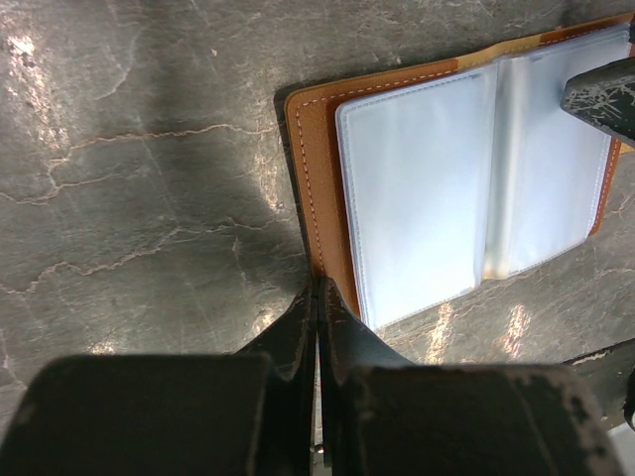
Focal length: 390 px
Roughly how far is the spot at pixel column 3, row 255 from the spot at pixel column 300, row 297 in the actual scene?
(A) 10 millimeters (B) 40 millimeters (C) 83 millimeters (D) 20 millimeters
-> C
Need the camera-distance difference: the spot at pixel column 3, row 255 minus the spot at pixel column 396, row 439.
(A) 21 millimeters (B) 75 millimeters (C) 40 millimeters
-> B
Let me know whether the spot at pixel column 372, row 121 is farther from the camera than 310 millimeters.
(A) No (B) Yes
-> A
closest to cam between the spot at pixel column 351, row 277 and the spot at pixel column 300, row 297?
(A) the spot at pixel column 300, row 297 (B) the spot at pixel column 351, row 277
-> A
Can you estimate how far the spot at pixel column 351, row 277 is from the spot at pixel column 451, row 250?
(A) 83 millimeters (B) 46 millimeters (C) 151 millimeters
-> B
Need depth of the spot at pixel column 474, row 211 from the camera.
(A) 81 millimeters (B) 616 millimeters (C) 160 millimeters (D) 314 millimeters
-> C
